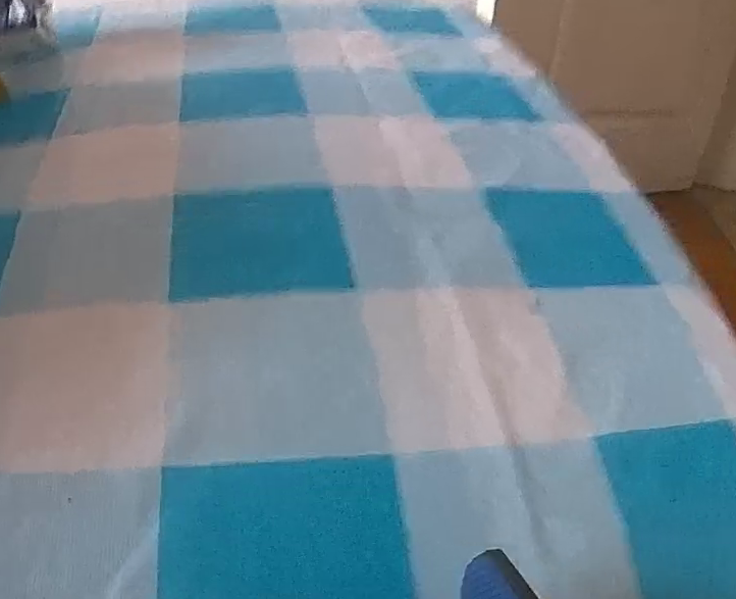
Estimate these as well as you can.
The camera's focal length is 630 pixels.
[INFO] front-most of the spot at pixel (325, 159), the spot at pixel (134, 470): the spot at pixel (134, 470)
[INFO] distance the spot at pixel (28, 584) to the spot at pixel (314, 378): 86 mm
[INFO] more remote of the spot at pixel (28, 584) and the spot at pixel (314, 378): the spot at pixel (314, 378)
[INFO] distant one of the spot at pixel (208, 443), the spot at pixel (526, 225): the spot at pixel (526, 225)
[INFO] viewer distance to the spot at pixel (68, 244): 188 mm
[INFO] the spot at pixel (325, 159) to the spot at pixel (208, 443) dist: 130 mm
